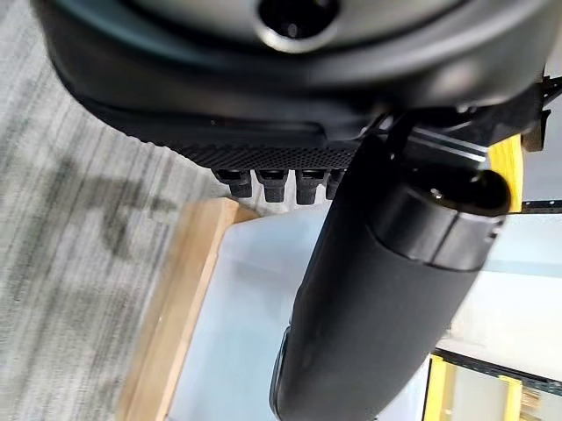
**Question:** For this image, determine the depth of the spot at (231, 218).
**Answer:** About 54.8 cm.

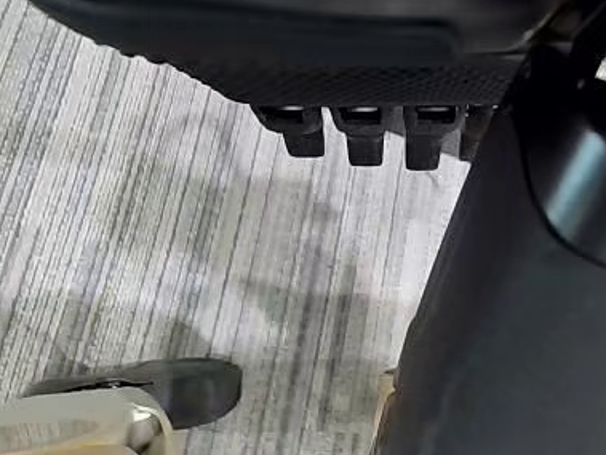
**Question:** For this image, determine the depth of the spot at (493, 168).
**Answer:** About 6.1 cm.

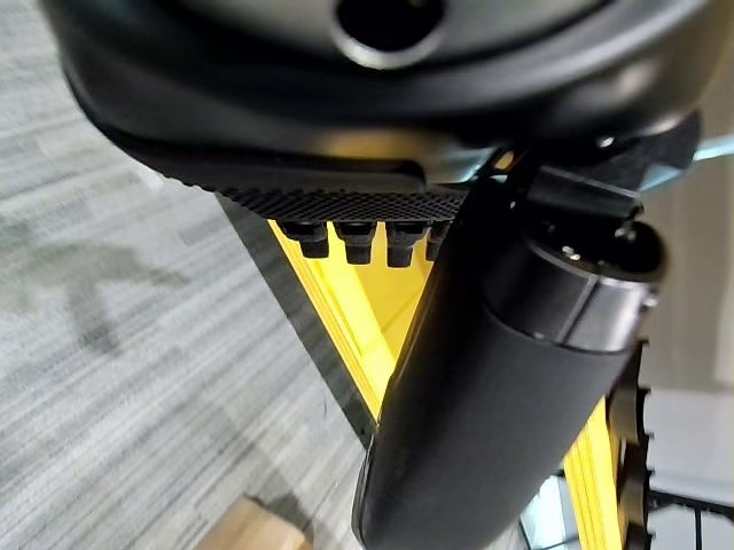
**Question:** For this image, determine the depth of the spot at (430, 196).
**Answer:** About 7.9 cm.

